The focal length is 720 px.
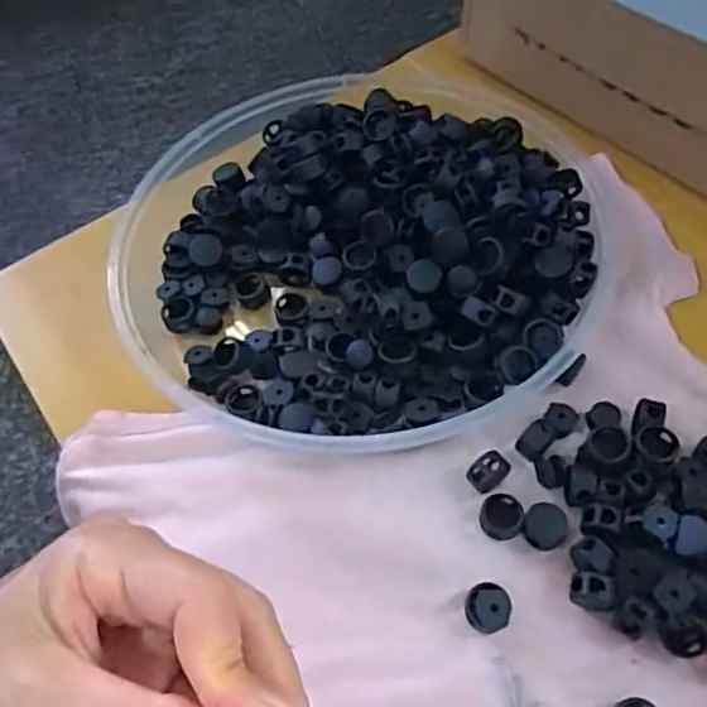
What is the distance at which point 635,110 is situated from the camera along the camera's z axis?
0.372m

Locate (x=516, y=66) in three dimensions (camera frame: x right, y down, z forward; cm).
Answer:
(9.6, -16.9, 42.2)

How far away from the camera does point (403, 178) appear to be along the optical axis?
1.154 feet

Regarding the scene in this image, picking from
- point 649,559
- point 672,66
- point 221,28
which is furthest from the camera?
point 221,28

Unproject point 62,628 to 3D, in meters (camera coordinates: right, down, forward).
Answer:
(-0.082, 0.078, 0.203)

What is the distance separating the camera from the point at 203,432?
32.3cm

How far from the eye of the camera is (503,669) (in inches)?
10.48

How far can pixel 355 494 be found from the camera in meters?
0.309

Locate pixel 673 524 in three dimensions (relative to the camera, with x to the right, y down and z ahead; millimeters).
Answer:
(120, 64, 270)

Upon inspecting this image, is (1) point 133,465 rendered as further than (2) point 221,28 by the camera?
No

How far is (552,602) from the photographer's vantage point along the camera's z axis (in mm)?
279

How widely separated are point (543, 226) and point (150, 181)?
0.203m

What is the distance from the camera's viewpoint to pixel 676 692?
257 mm

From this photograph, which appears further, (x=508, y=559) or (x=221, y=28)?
(x=221, y=28)

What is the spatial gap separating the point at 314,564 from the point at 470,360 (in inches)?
4.43

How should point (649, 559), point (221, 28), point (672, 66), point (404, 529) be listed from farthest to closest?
point (221, 28), point (672, 66), point (404, 529), point (649, 559)

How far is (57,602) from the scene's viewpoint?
0.667ft

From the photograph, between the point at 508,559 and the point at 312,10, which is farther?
the point at 312,10

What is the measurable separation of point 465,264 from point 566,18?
0.491 ft

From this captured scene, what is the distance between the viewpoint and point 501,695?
0.261 m

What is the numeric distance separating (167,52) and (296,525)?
49.51 inches

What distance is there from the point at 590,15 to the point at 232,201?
200 millimetres

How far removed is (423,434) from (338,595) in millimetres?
73
